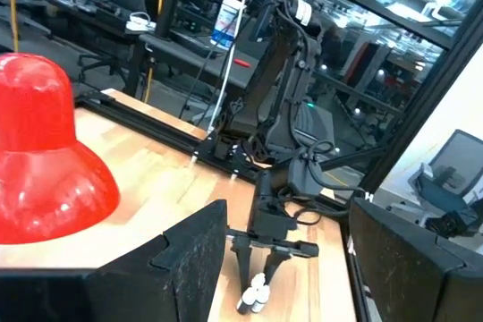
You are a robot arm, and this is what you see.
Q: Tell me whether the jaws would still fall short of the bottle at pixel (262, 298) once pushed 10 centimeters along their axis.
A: Yes
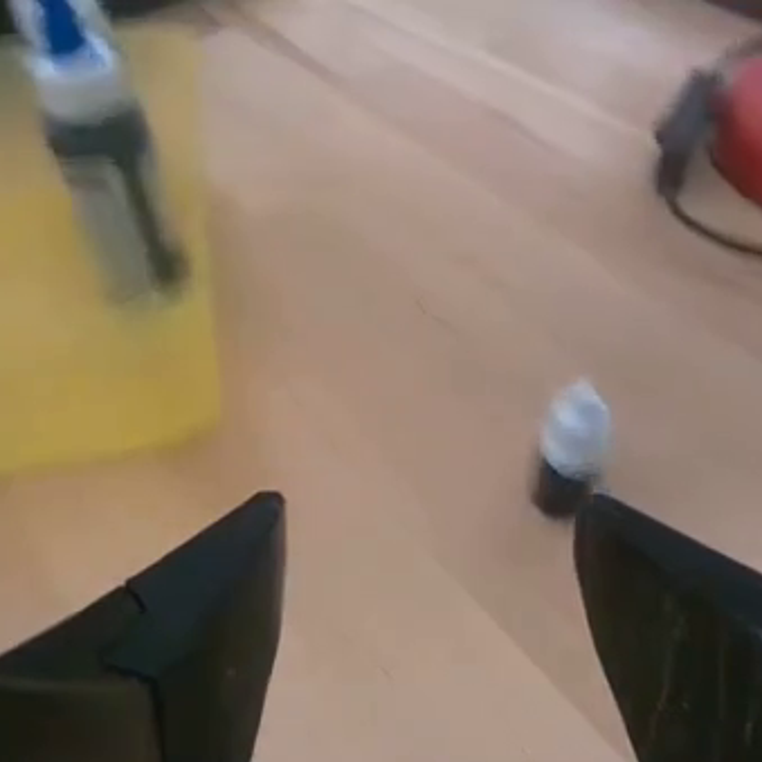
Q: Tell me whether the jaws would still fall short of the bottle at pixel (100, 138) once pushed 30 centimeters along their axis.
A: No
